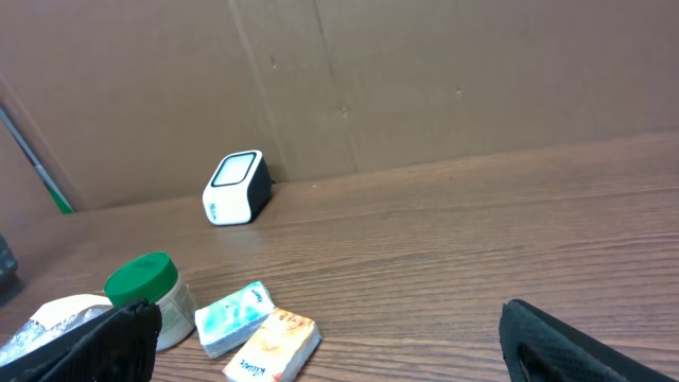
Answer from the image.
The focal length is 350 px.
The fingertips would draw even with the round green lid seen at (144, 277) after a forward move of 20.1 centimetres.
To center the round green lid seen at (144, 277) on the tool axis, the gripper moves 19.3 centimetres left and 15.1 centimetres down.
